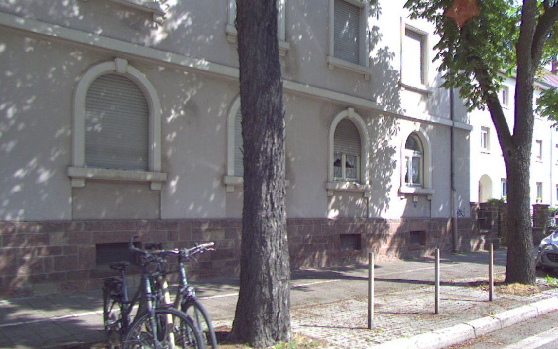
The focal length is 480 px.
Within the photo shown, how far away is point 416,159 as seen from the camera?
14.7 m

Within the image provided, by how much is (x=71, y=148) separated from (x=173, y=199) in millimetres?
2022

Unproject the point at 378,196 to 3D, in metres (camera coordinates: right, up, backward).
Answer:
(2.68, -0.57, -13.02)

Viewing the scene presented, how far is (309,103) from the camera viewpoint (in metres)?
11.5

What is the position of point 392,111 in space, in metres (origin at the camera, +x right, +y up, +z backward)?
(3.17, 1.68, -13.58)

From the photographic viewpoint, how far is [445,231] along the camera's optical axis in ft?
49.3

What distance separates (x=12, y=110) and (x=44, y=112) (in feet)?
1.49

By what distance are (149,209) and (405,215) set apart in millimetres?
7872

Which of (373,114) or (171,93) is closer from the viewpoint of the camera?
(171,93)

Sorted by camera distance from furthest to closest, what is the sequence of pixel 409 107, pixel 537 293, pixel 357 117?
pixel 409 107 → pixel 357 117 → pixel 537 293

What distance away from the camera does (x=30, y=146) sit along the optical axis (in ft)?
24.5

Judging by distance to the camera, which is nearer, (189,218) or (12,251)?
(12,251)

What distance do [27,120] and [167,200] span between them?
105 inches

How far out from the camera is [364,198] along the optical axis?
12.7m

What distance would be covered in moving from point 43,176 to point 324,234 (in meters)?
6.37

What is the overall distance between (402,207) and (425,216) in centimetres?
111

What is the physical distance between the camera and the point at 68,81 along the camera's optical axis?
25.9 feet

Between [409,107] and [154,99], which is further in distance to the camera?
[409,107]

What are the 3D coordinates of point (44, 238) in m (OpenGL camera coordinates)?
(-3.65, -0.96, -7.44)

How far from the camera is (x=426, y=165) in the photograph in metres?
14.8

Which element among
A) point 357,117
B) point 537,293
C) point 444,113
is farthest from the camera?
point 444,113

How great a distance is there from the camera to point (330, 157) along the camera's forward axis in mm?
11832

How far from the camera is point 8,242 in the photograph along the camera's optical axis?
7.12m
